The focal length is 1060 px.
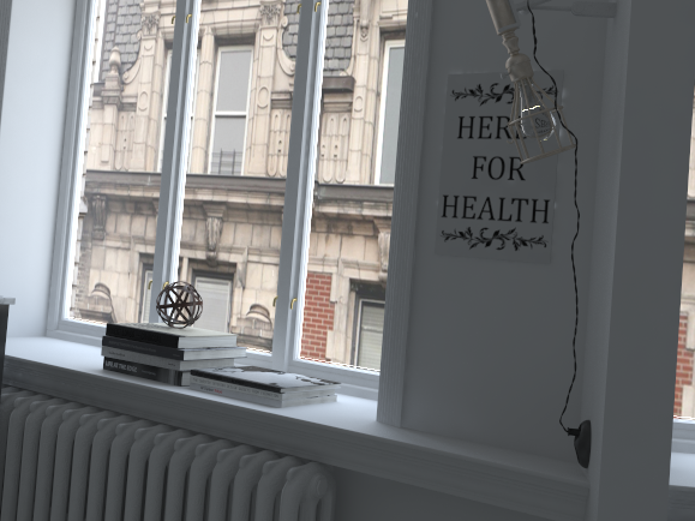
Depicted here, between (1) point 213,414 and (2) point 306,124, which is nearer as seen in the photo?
(1) point 213,414

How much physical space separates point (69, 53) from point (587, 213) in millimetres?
2339

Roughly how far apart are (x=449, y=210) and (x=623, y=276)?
622mm

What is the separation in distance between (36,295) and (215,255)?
2.76ft

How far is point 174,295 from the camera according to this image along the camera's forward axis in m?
3.72

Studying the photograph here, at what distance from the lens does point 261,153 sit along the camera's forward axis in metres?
3.52

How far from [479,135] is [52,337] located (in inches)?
82.0

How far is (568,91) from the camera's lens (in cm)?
253

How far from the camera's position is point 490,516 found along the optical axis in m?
2.61

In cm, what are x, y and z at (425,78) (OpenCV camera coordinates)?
(20, -47, 274)

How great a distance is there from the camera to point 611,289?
7.15 ft

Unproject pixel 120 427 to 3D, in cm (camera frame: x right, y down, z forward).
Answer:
(-64, 47, 302)

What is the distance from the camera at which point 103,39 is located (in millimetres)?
3985

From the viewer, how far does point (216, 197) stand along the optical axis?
3.62 metres

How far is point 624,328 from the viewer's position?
217cm

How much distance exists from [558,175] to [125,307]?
1.90 metres

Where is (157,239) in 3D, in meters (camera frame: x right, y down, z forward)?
(-0.67, -0.07, 3.72)

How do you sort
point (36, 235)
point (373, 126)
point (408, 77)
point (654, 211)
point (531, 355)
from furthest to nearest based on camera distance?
point (36, 235), point (373, 126), point (408, 77), point (531, 355), point (654, 211)

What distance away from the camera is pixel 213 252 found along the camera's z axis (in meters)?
3.62

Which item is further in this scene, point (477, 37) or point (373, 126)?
point (373, 126)

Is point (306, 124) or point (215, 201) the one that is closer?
point (306, 124)

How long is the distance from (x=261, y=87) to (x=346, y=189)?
51 centimetres

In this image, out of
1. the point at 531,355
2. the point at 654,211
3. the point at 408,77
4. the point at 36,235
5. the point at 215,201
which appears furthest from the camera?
the point at 36,235
